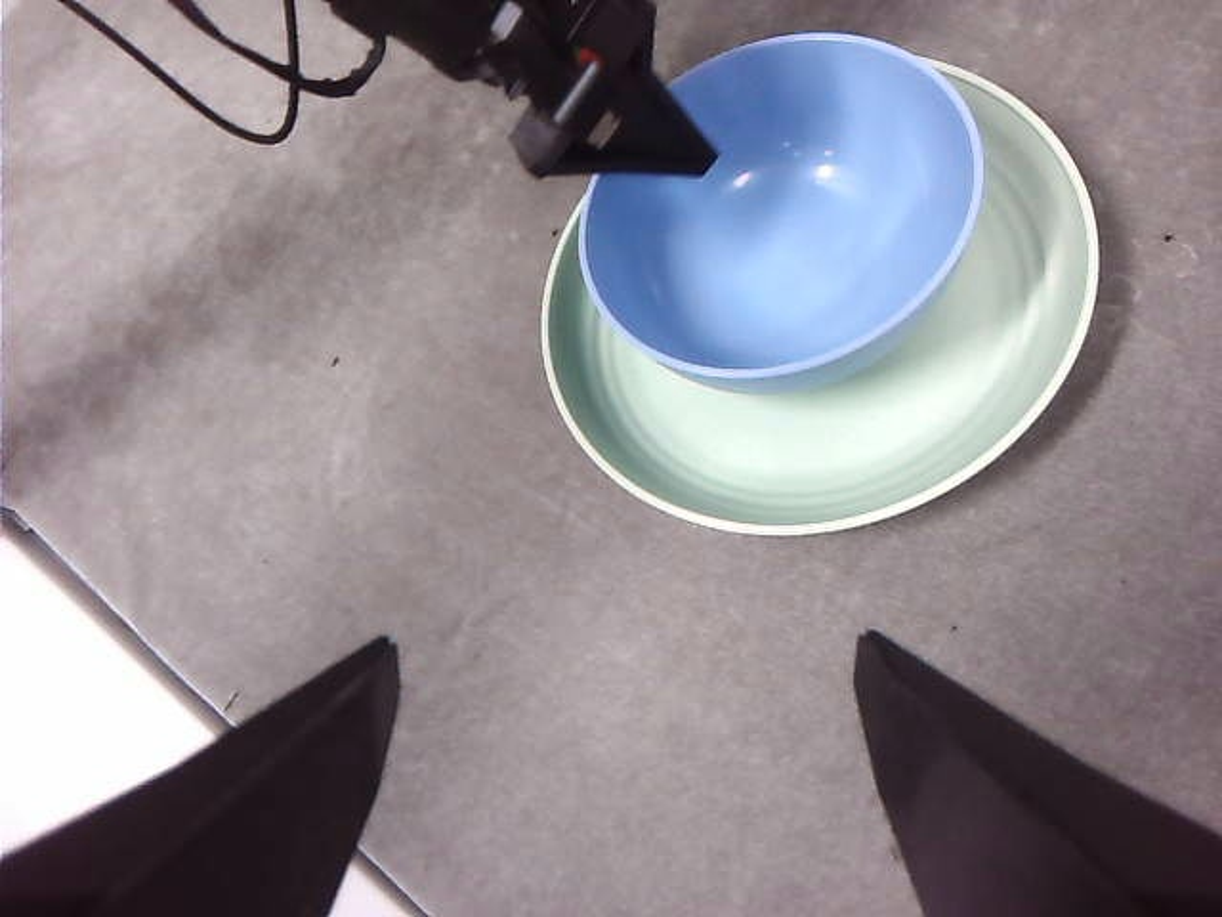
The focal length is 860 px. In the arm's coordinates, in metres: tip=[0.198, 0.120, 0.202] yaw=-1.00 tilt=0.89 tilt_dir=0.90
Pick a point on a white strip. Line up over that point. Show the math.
White strip: pixel (77, 767)
Going straight down, the gripper lands at: (837, 784)
Offset right in the image ≈ -0.319 m
Offset up in the image ≈ 0.014 m
Image right, in the arm's axes = (cos(yaw), sin(yaw)) = (cos(-1.00), sin(-1.00)) = (0.540, -0.841)
Image up, in the arm's axes = (-sin(yaw), cos(yaw)) = (0.841, 0.540)
Move = offset right × image right + offset up × image up = -0.319 × (0.540, -0.841) + 0.014 × (0.841, 0.540) = (-0.160, 0.276) m
Goal = tip + move = (0.198, 0.120) + (-0.160, 0.276) = (0.038, 0.396) m
Distance to move = √((-0.160)² + 0.276²) = 0.319 m
Lined up to begin with (within 0.02 m)? 0.319 ≥ 0.02, so no
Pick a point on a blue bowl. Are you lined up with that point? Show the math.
Blue bowl: pixel (783, 213)
Going straight down, the gripper lands at: (837, 784)
Offset right in the image ≈ 0.004 m
Offset up in the image ≈ 0.215 m
Image right, in the arm's axes = (cos(yaw), sin(yaw)) = (cos(-1.00), sin(-1.00)) = (0.540, -0.841)
Image up, in the arm's axes = (-sin(yaw), cos(yaw)) = (0.841, 0.540)
Move = offset right × image right + offset up × image up = 0.004 × (0.540, -0.841) + 0.215 × (0.841, 0.540) = (0.183, 0.113) m
Goal = tip + move = (0.198, 0.120) + (0.183, 0.113) = (0.381, 0.233) m
Distance to move = √(0.183² + 0.113²) = 0.215 m
Lined up (within 0.02 m)? 0.215 ≥ 0.02, so no
